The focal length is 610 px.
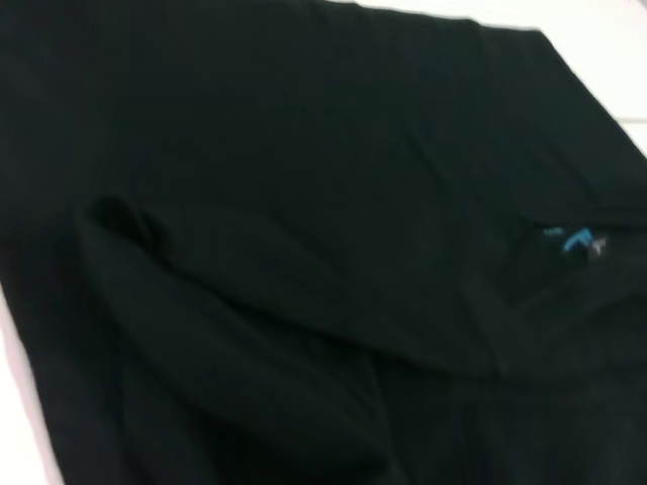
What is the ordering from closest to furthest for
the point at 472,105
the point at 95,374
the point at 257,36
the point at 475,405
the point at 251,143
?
the point at 95,374, the point at 475,405, the point at 251,143, the point at 257,36, the point at 472,105

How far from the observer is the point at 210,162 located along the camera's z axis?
307mm

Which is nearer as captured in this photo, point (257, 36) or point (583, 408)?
point (583, 408)

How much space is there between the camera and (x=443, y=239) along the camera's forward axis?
345 millimetres

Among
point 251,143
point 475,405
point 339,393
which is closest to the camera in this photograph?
point 339,393

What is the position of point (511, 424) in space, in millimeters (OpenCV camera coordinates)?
(89, 81, 282)

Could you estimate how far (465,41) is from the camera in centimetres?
51.4

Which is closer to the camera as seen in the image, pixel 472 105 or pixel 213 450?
pixel 213 450

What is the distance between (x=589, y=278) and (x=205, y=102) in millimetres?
252

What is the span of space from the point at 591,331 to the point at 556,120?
209mm

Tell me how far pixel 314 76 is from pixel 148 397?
24.8 centimetres

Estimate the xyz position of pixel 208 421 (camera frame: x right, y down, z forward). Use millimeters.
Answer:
(-37, 60, 212)

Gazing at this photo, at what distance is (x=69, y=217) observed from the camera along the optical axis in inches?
9.55

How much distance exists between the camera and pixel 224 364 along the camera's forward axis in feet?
0.726

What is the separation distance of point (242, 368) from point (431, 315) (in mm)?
116

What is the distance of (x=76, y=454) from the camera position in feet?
0.642

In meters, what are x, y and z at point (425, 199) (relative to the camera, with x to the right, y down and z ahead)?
(0.064, -0.027, 0.361)

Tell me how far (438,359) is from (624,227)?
22.7cm

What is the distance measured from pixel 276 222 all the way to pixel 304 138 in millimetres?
74

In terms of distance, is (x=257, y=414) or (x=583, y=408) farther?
(x=583, y=408)

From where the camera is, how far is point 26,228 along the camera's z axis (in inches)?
9.23

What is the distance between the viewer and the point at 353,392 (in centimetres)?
25.0

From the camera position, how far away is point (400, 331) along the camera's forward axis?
0.940 feet
